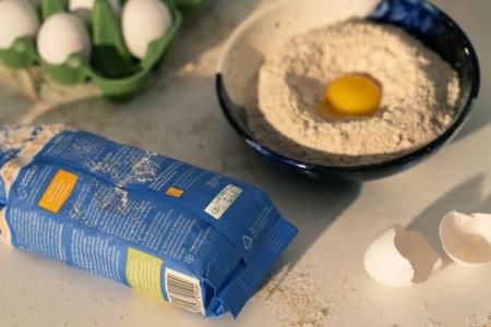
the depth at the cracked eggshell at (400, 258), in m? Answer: 0.638
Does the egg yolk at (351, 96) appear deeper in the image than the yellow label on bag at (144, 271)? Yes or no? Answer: Yes
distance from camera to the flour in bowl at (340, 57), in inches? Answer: 30.2
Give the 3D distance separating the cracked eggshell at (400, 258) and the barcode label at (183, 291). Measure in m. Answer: 0.130
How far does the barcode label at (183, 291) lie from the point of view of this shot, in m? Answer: 0.627
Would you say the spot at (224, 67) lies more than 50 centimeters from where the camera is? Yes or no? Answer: Yes
